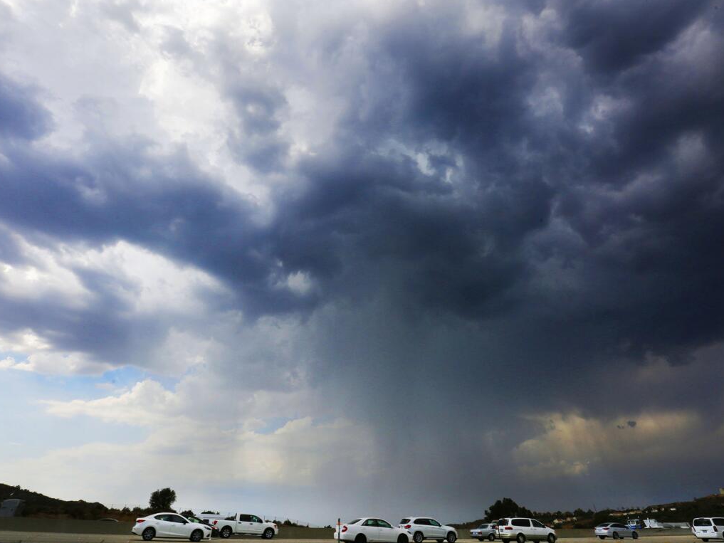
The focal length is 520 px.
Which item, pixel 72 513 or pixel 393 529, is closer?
pixel 393 529

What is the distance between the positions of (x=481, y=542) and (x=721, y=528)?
63.5 ft

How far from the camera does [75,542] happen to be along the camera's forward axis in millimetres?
31650

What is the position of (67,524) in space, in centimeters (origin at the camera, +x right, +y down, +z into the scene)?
(-2434, 2089, 4216)

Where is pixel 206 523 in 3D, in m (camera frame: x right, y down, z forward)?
(-12.86, 20.72, 42.31)

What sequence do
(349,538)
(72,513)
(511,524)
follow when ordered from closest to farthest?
(349,538) < (511,524) < (72,513)

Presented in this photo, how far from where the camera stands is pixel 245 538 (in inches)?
1720

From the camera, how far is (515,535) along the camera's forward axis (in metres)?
43.6

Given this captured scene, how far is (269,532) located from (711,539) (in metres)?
37.7

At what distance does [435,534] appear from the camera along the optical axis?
40.6 meters

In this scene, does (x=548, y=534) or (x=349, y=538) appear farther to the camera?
(x=548, y=534)

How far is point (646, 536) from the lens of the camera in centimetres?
5983

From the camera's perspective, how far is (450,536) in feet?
138

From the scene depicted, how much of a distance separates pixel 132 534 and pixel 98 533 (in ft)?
10.5

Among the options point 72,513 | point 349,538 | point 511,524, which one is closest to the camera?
point 349,538

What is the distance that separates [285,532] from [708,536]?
3609 centimetres

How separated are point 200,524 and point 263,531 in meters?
9.66

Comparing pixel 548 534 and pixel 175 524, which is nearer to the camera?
pixel 175 524

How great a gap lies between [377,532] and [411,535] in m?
4.77

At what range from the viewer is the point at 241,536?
46001mm

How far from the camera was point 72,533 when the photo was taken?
41.4m

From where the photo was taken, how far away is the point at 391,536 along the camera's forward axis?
1405 inches

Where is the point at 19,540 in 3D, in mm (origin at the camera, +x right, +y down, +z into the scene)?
(-20947, 16432, 31172)
